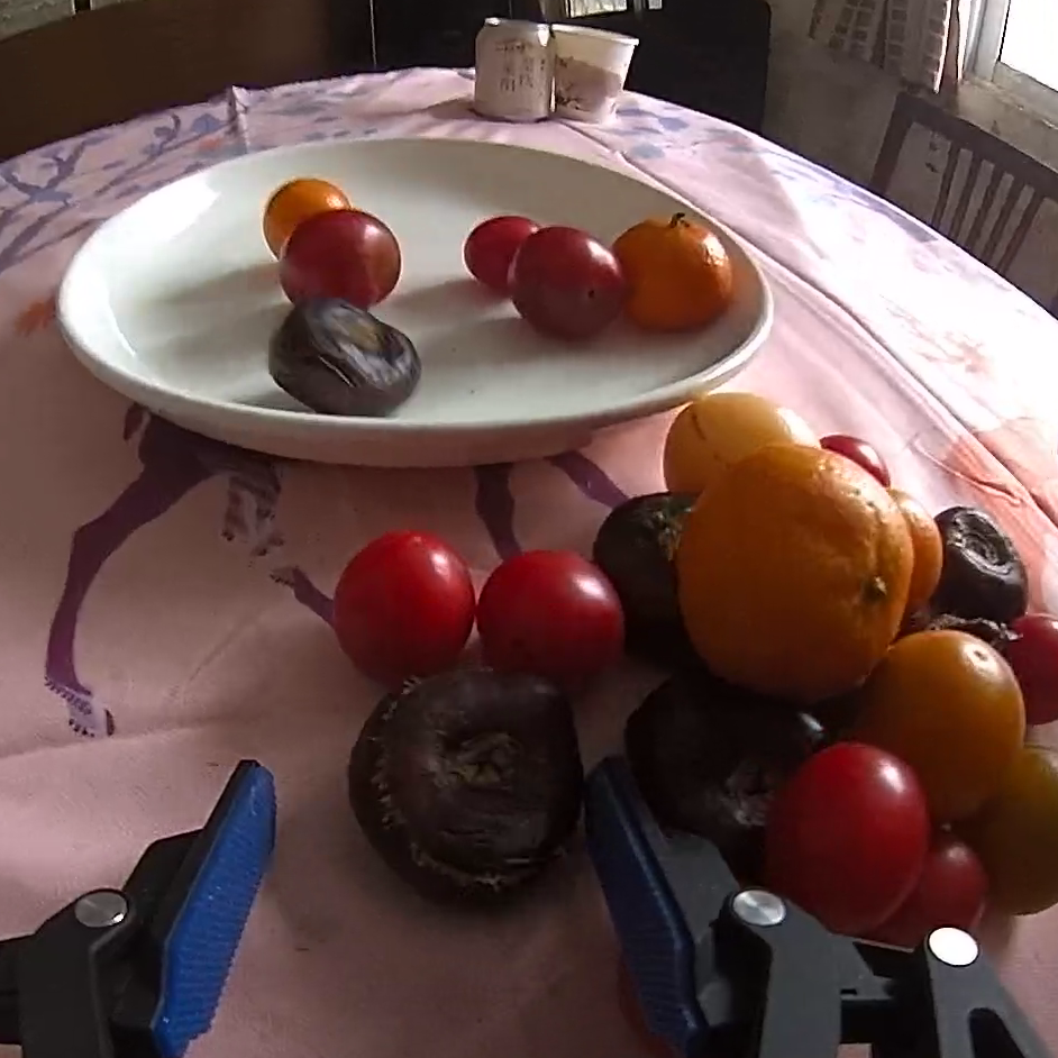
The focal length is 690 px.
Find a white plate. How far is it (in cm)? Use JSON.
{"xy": [171, 317], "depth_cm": 22.6}
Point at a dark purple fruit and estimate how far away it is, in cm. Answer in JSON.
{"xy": [463, 800], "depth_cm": 11.1}
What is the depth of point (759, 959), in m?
0.066
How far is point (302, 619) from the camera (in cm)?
15.9
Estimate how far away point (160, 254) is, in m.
0.243
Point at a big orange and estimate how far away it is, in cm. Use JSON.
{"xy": [794, 564], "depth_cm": 9.8}
